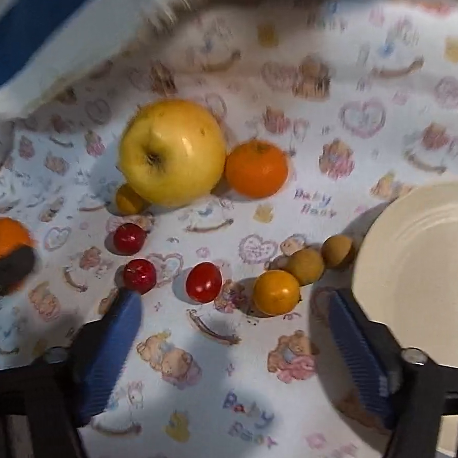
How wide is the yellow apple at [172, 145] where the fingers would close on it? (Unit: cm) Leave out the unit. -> 8.3
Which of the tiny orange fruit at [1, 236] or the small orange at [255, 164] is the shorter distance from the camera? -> tiny orange fruit
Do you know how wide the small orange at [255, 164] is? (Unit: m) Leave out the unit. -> 0.049
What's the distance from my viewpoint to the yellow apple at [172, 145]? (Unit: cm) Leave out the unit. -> 21.6
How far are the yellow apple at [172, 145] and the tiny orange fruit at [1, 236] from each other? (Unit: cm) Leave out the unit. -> 13.1
